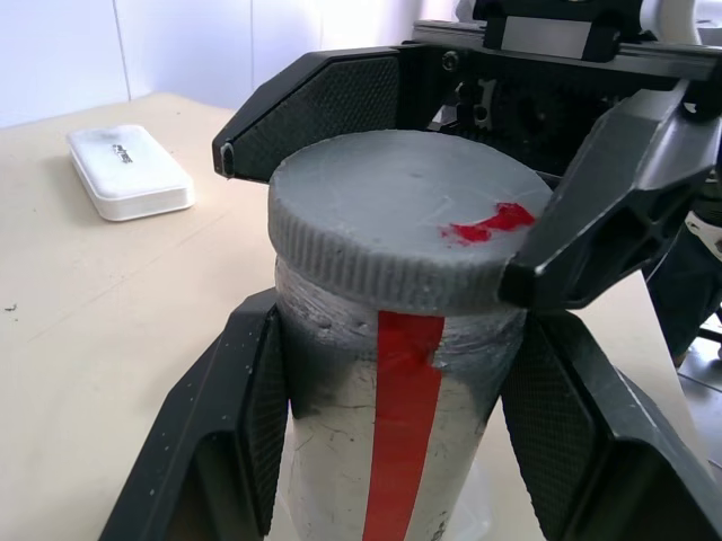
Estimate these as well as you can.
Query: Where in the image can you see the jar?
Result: (382,450)
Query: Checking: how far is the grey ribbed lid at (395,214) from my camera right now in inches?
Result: 2.6 inches
